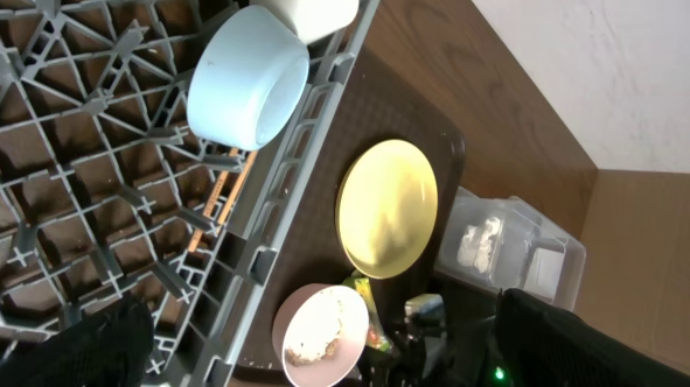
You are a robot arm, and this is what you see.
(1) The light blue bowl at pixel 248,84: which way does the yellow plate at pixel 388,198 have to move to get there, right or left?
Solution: left
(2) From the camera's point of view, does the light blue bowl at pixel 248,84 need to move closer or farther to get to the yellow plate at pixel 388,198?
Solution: farther
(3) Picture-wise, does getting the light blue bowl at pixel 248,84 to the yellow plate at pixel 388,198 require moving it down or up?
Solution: down
